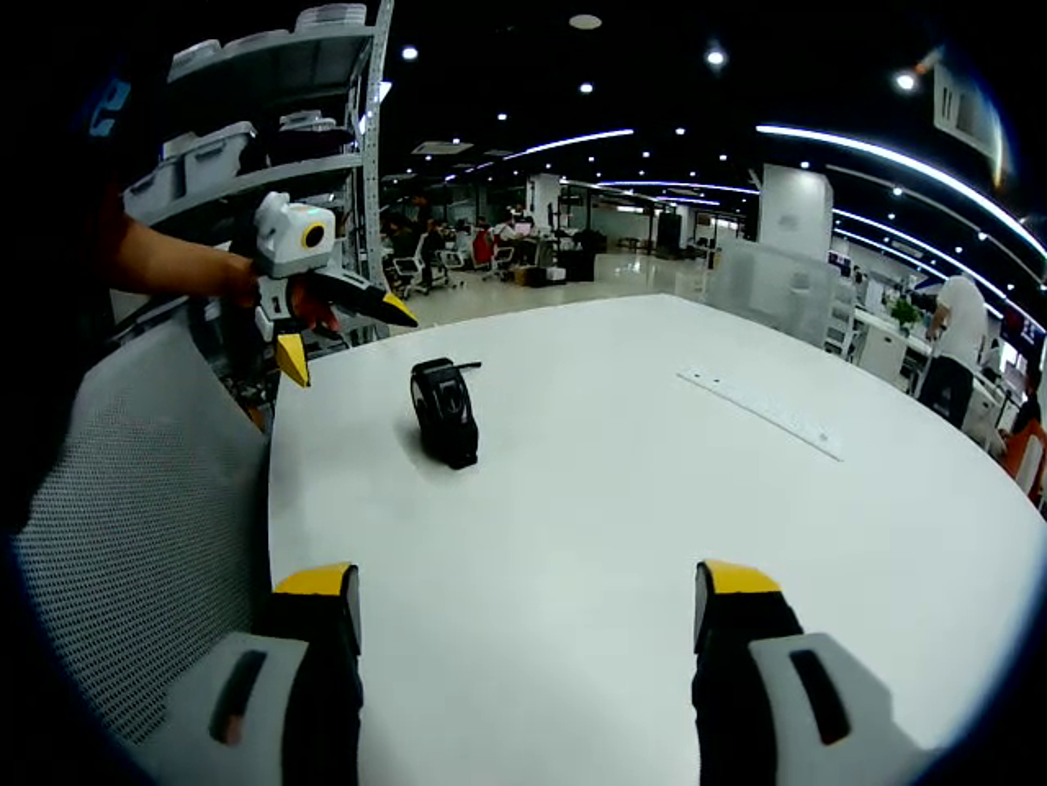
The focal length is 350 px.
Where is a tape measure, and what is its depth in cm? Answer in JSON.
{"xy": [442, 411], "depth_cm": 31.2}
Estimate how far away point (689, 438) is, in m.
0.370
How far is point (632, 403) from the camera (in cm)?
43.7
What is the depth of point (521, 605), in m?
0.203
